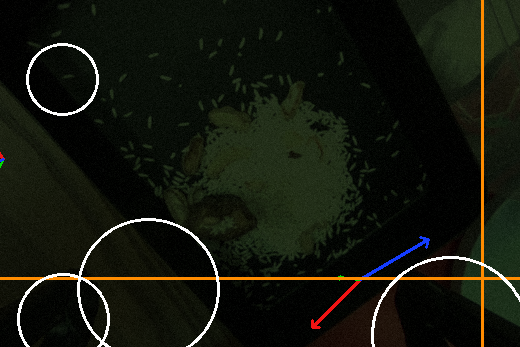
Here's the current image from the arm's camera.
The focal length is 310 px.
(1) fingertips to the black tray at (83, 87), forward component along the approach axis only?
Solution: Close to 12.3 centimetres.
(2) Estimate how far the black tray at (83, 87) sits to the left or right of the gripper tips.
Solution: That's 9.9 centimetres left.
